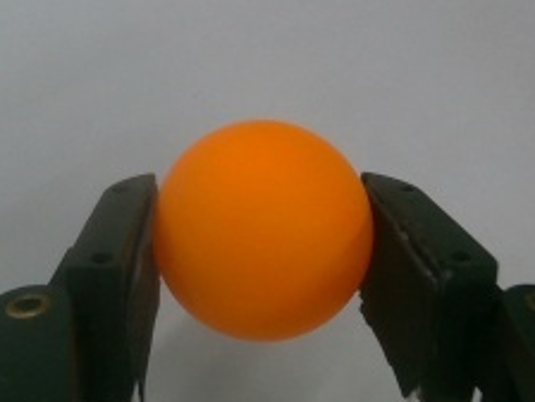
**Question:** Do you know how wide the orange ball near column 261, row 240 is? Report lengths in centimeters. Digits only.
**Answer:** 3.3

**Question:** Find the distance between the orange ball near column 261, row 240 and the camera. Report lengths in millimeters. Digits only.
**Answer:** 69

